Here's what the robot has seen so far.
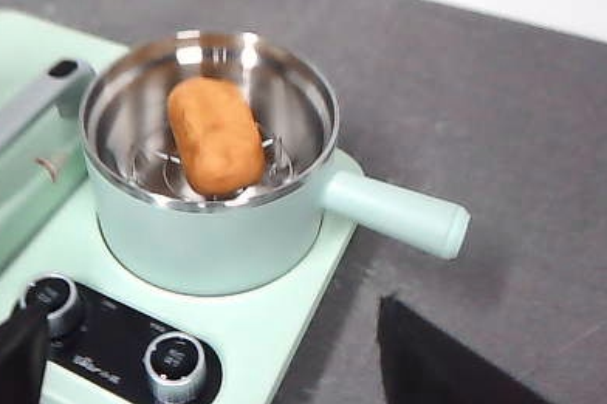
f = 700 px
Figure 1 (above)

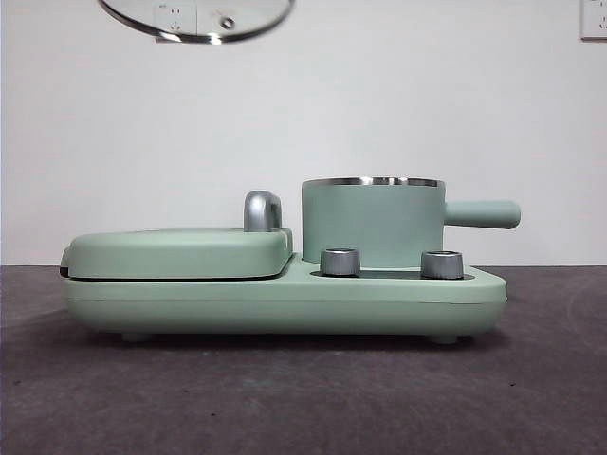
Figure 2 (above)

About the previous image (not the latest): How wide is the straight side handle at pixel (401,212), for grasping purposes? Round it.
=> ~1 inch.
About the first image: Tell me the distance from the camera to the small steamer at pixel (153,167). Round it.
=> ~18 inches.
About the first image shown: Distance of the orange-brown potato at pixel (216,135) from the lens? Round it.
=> ~16 inches.
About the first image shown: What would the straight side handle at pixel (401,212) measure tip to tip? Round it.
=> ~3 inches.
